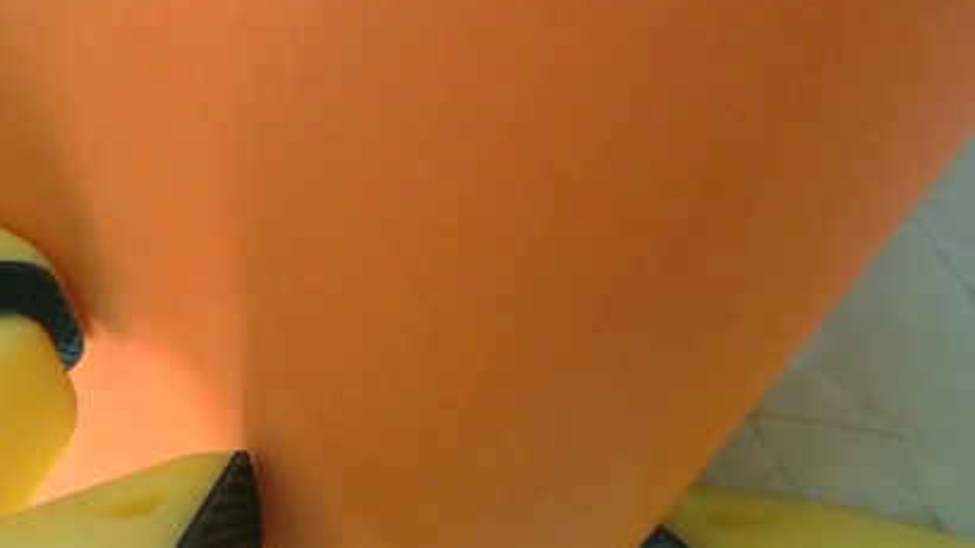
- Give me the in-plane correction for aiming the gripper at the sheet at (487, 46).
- Just 0.00 metres to the right and 0.05 metres up.
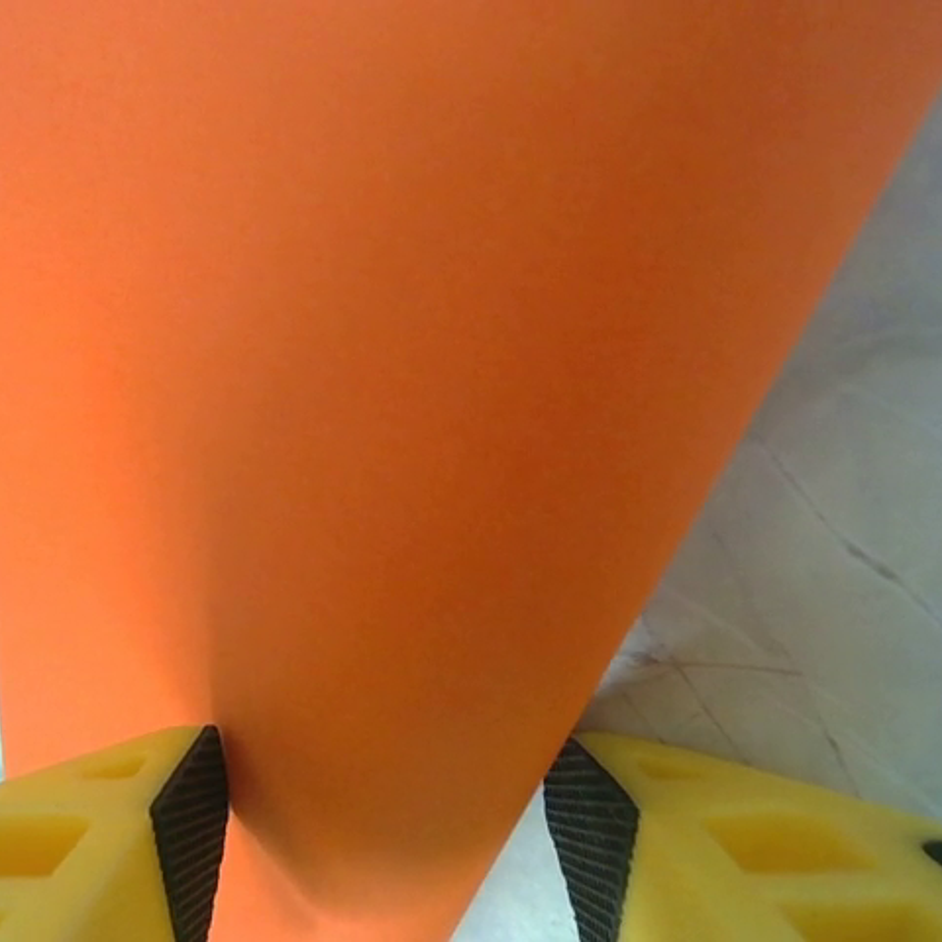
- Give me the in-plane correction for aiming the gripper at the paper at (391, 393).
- Just 0.00 metres to the left and 0.05 metres up.
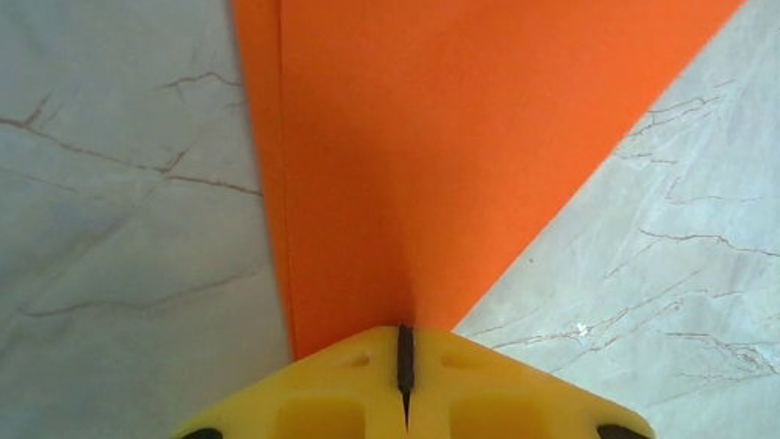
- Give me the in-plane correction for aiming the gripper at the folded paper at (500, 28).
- Just 0.01 metres to the right and 0.05 metres up.
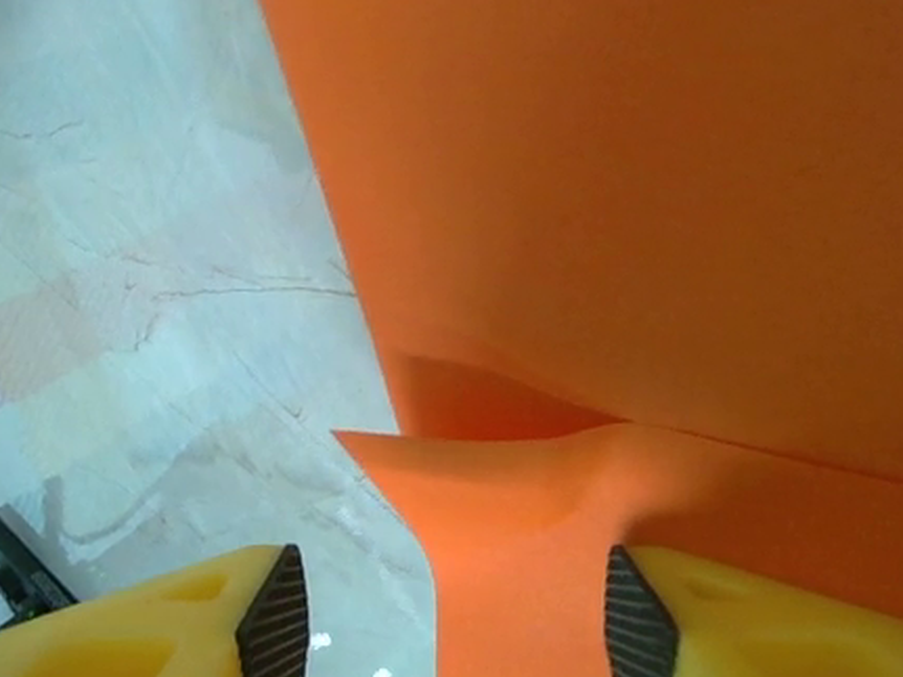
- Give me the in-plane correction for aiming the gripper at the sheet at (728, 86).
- Just 0.02 metres to the right and 0.06 metres up.
